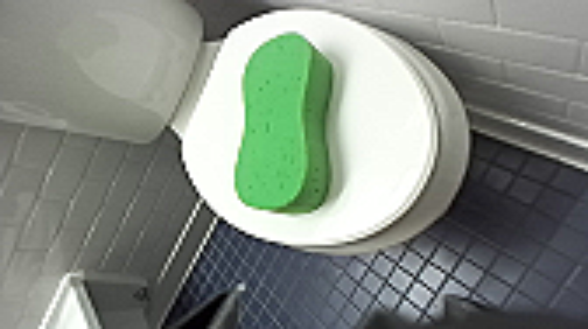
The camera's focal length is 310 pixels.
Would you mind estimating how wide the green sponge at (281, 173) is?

~103 millimeters.

